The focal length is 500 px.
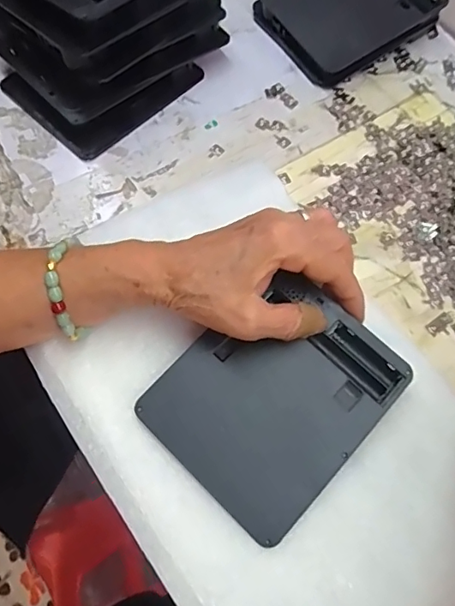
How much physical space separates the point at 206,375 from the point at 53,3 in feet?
0.88

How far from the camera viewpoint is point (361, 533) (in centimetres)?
28.3

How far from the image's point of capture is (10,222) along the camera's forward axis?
361 mm

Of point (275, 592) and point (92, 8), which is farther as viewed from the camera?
point (92, 8)

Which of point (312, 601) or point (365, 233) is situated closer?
point (312, 601)

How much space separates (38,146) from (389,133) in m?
0.28

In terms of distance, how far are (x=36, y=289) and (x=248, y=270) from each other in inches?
4.75

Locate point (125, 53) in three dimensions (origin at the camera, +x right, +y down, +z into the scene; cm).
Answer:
(-7.3, -18.0, 35.5)

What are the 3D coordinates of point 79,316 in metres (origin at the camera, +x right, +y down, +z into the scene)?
(-0.088, 0.008, 0.303)

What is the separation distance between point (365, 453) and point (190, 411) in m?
0.11

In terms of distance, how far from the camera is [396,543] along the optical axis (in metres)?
0.28

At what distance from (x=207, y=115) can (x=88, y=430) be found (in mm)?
261

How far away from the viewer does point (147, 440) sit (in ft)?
0.99

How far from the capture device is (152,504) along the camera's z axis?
0.965 feet

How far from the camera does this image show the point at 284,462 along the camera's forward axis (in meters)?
0.30

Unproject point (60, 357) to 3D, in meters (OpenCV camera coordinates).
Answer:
(-0.105, 0.034, 0.320)

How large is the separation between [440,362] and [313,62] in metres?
0.27

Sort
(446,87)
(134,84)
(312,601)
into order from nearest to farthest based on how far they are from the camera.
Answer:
1. (312,601)
2. (134,84)
3. (446,87)

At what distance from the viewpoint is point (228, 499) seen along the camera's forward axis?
0.960ft

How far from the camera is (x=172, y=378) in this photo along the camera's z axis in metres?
0.31

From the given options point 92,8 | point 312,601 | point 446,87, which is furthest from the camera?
point 446,87

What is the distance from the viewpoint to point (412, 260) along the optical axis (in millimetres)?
362
